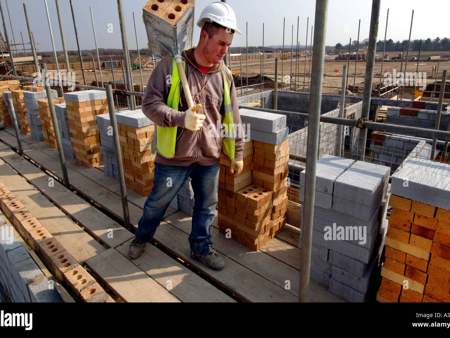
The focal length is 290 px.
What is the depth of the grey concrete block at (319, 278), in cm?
262.9
